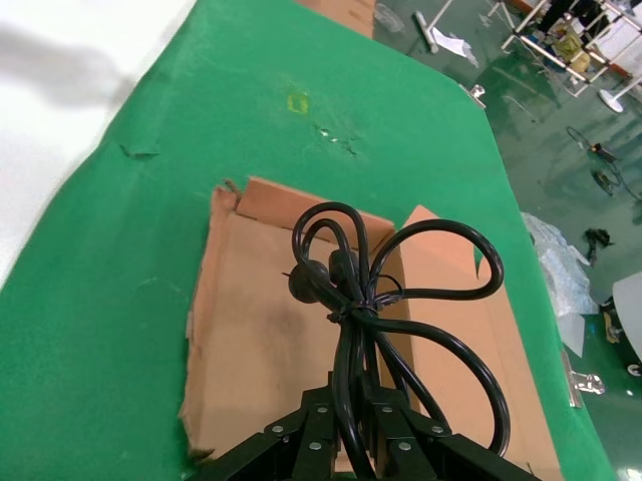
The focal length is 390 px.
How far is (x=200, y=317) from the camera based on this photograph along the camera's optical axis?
1.046ft

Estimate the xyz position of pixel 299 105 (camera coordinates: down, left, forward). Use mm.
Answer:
(-202, 35, 578)

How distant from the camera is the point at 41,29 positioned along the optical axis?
0.445 meters

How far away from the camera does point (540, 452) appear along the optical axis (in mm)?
438

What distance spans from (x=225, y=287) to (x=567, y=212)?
9.299 feet

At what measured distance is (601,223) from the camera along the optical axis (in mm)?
2744

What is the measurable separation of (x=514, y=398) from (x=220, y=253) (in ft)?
1.250

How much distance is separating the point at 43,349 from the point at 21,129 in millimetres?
222

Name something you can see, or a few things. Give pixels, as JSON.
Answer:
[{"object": "gripped cord", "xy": [371, 302]}]

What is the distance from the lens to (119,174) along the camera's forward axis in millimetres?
379

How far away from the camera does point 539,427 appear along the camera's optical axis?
457 mm

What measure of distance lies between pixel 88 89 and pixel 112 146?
10.3 centimetres

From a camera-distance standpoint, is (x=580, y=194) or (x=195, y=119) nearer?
(x=195, y=119)

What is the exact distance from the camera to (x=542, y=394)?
487mm

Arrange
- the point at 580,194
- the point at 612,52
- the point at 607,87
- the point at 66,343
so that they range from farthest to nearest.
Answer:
the point at 607,87, the point at 612,52, the point at 580,194, the point at 66,343

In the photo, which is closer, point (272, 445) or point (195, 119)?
point (272, 445)

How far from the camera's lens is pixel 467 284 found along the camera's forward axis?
20.52 inches

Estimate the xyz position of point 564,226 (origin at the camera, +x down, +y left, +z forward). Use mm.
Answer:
(-102, -1539, 2488)
